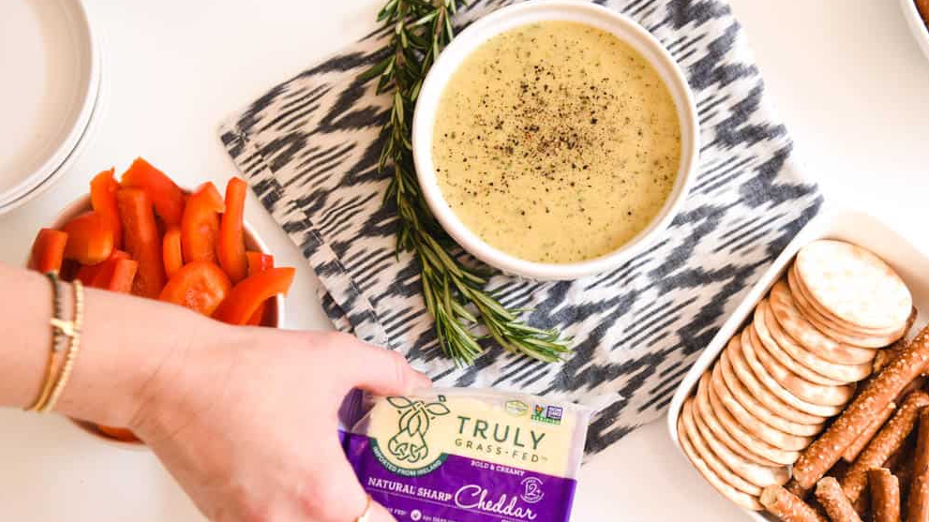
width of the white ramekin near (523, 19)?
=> 14.4 cm
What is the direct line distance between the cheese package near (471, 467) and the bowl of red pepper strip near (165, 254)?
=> 18.6 cm
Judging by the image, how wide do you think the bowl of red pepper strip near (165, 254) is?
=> 13.1 cm
